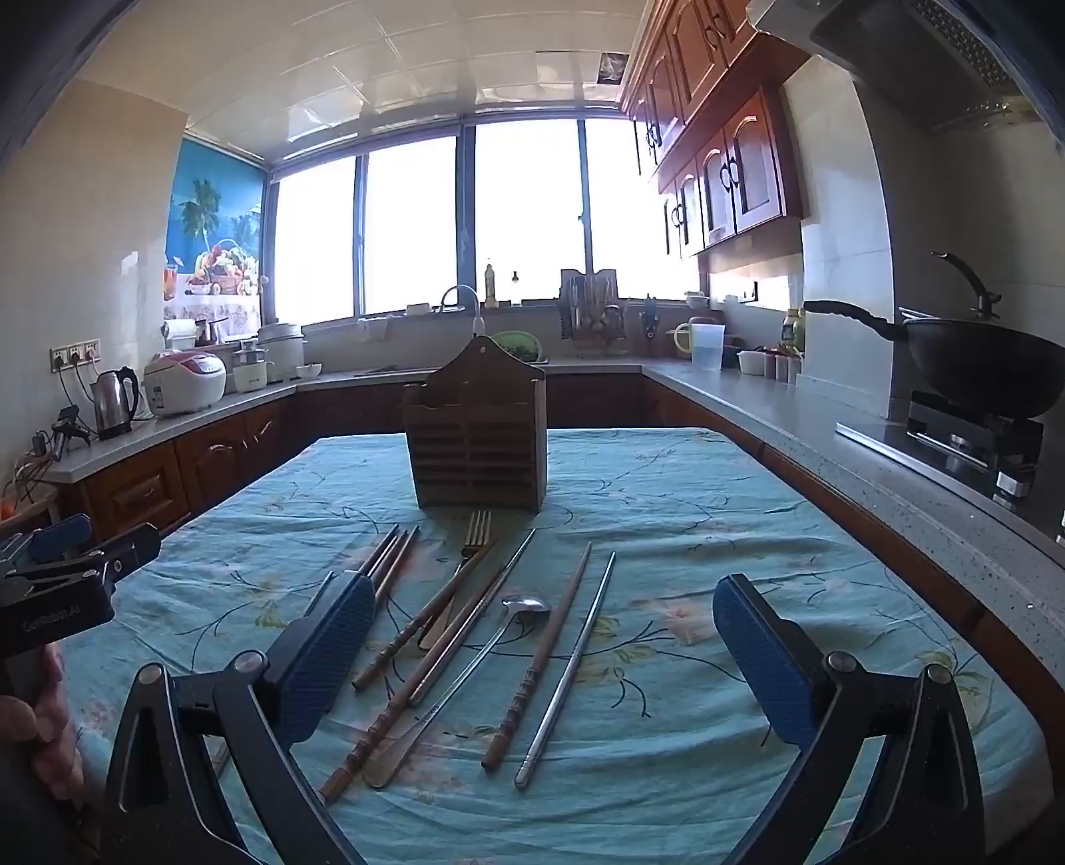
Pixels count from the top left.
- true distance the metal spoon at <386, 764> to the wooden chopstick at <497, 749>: 2.2 in
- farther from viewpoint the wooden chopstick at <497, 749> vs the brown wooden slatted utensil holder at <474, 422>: The brown wooden slatted utensil holder
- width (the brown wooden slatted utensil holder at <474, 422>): 6.0 in
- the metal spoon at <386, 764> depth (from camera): 5.8 in
